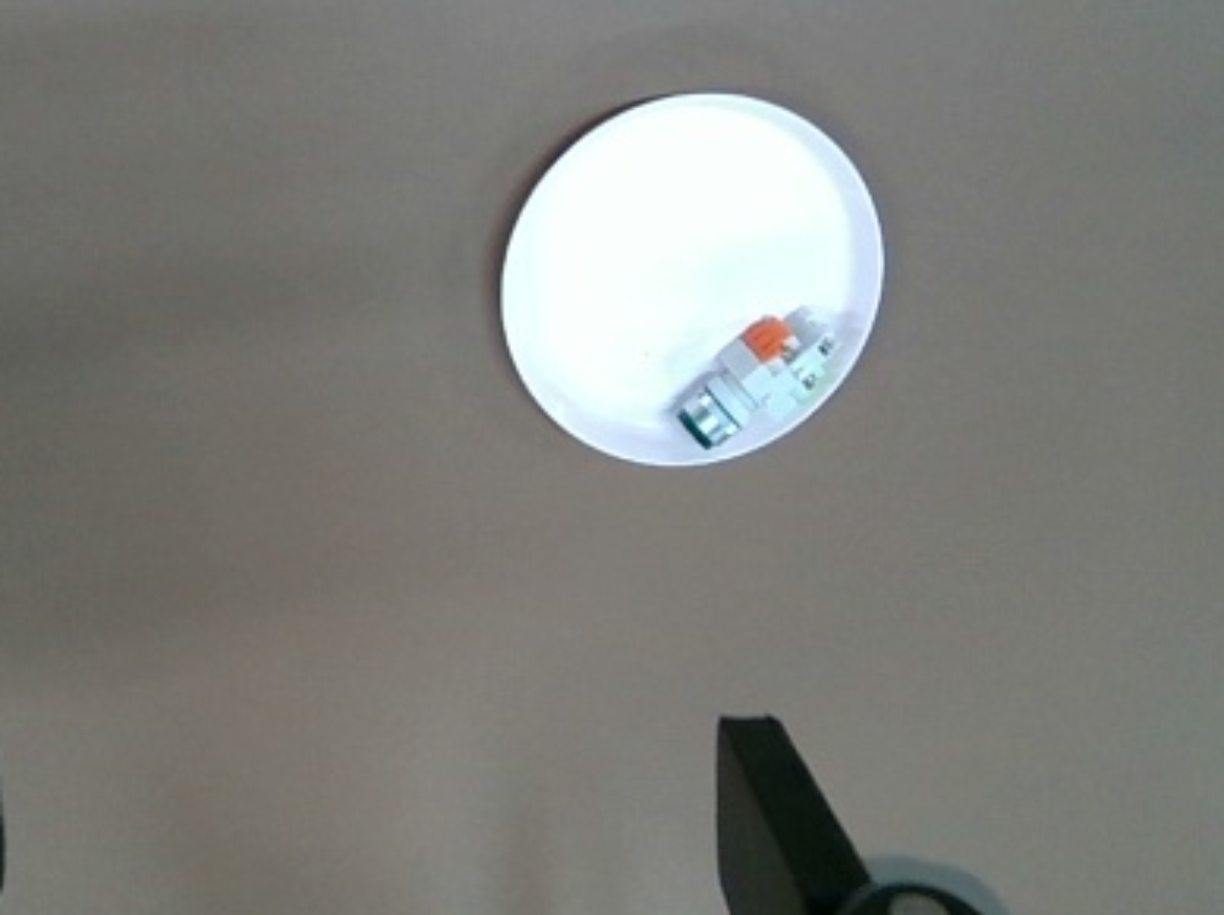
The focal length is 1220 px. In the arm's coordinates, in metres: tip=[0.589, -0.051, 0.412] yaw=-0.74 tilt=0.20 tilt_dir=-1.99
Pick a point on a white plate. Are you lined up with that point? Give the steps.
White plate: at (640, 281)
Where the gripper would land: (348, 162)
Gap right in the picture ≈ 0.138 m
Gap up in the picture ≈ -0.061 m
Picture right, in the arm's axes = (cos(yaw), sin(yaw)) = (cos(-0.74), sin(-0.74)) = (0.738, -0.674)
Picture up, in the arm's axes = (-sin(yaw), cos(yaw)) = (0.674, 0.738)
Move = gap right × picture right + gap up × picture up = 0.138 × (0.738, -0.674) + (-0.061) × (0.674, 0.738) = (0.061, -0.138) m
Goal = tip + move = (0.589, -0.051) + (0.061, -0.138) = (0.650, -0.189) m
Length of the move = √(0.061² + (-0.138)²) = 0.151 m
Lined up (within 0.02 m)? 0.151 ≥ 0.02, so no
